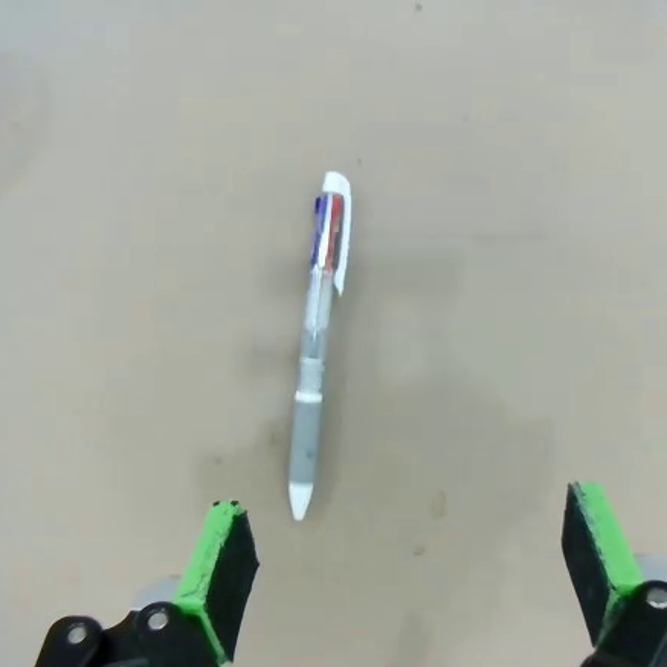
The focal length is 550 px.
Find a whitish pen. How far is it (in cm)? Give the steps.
Position in the image: (331, 237)
Edge pixels: (301, 520), (337, 172)
Span in pixels = √((337 - 301)² + (520 - 172)²) = 350 px
Real span ≈ 14.9 cm
Depth = focal length · real span / span in pixels = 550 · 14.9 / 350 = 23.4 cm
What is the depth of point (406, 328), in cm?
23.4
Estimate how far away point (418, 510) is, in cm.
24.3
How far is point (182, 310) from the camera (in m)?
0.218
